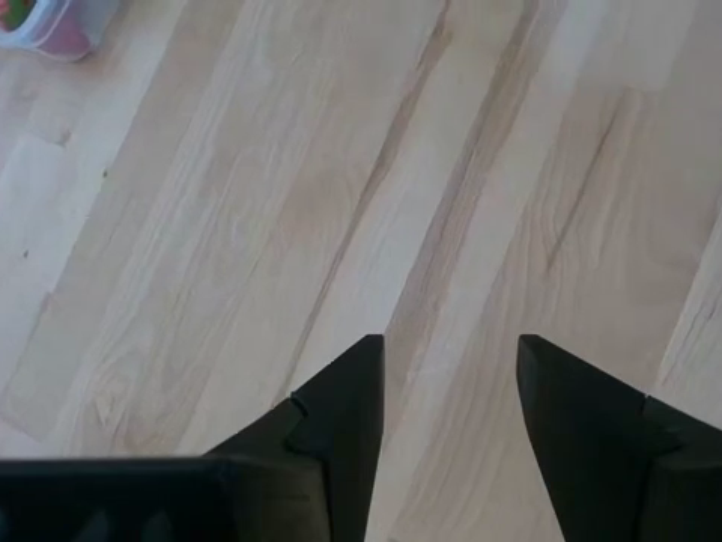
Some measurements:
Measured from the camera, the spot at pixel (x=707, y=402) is 22.2 centimeters away.
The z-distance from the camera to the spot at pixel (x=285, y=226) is 31.2 centimeters.
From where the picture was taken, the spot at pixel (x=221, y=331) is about 31.4 centimeters away.
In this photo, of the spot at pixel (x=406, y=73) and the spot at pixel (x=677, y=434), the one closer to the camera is the spot at pixel (x=677, y=434).
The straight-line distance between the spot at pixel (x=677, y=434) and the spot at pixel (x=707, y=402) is 21.4 centimeters.
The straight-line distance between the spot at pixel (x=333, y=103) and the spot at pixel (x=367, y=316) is 13.9 centimeters.
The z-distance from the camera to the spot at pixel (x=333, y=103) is 31.5 centimeters.
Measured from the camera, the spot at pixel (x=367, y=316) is 28.6 centimeters away.
